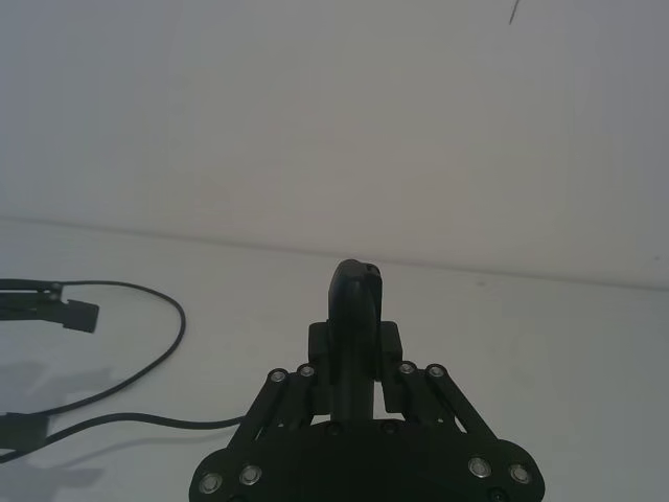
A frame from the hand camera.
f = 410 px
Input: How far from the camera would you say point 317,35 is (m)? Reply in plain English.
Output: Measured from the camera, point 317,35 is 0.488 m away.
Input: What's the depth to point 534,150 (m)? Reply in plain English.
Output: Point 534,150 lies at roughly 0.523 m from the camera.
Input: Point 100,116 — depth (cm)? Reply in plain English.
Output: From where the picture was taken, point 100,116 is about 55.9 cm away.
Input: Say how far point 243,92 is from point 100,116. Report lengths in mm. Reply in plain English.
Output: Point 100,116 lies at a distance from point 243,92 of about 204 mm.
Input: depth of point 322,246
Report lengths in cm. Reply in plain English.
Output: Point 322,246 has a depth from the camera of 62.4 cm.
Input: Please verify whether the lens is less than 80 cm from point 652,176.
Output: yes
